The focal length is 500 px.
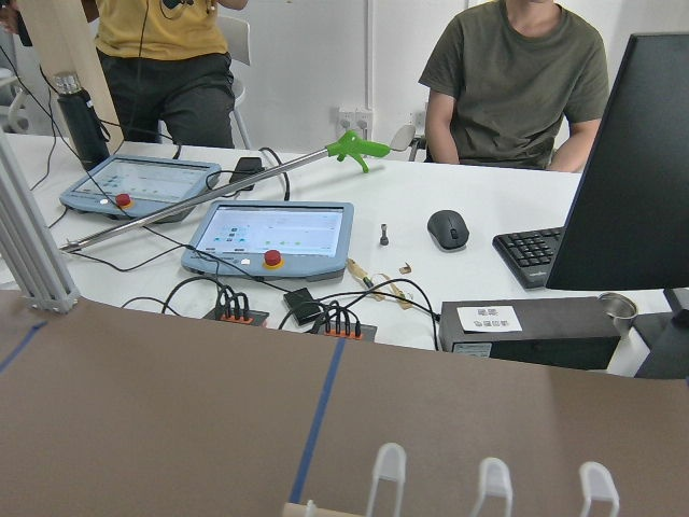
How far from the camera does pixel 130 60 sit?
1.465 meters

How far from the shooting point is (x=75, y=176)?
120.9 cm

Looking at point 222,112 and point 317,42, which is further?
point 317,42

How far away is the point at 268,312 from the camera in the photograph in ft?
2.602

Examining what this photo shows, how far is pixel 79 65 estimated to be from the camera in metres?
1.158

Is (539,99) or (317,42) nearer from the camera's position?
(539,99)

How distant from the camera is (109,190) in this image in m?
1.089

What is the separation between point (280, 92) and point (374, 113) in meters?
0.476

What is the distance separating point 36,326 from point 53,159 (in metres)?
0.790

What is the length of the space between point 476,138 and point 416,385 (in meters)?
1.063

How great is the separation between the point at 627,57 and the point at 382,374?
40.3 centimetres

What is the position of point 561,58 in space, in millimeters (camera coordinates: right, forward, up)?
(594, 1370, 546)

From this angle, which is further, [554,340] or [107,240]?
[107,240]

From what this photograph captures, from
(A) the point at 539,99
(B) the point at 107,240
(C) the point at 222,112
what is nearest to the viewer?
(B) the point at 107,240

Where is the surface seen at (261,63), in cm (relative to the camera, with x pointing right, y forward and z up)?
(-40.6, 238.7, 93.0)

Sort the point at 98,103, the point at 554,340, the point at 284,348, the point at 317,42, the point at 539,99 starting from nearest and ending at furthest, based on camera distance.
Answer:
the point at 284,348
the point at 554,340
the point at 98,103
the point at 539,99
the point at 317,42

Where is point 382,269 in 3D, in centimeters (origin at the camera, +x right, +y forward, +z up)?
(6.6, 89.2, -2.3)

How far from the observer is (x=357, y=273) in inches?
34.36

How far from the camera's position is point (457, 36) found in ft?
4.668

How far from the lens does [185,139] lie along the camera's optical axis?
4.785 feet

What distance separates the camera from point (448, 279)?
0.868 metres

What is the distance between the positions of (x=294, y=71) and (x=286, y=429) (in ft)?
7.045

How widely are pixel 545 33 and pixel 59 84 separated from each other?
48.86 inches
